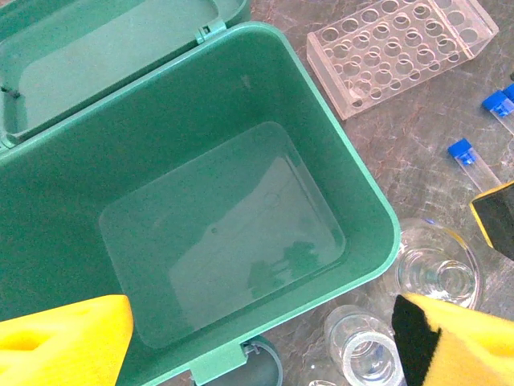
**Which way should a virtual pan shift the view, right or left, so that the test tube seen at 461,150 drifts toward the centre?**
Right.

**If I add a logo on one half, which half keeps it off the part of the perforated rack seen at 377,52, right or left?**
Left.

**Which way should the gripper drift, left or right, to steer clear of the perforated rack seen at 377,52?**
Left.

